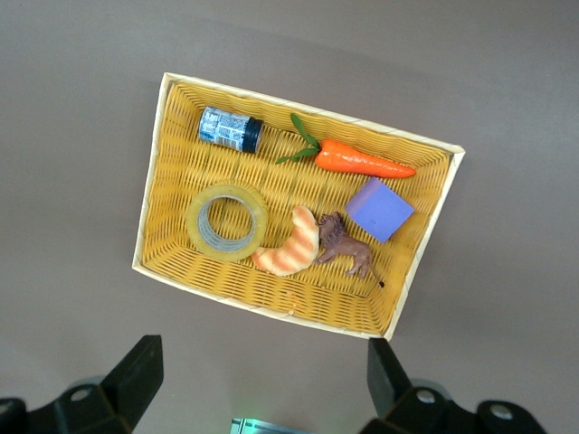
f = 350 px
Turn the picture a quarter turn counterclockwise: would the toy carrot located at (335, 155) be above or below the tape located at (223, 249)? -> above
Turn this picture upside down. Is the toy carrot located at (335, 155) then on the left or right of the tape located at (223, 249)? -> left
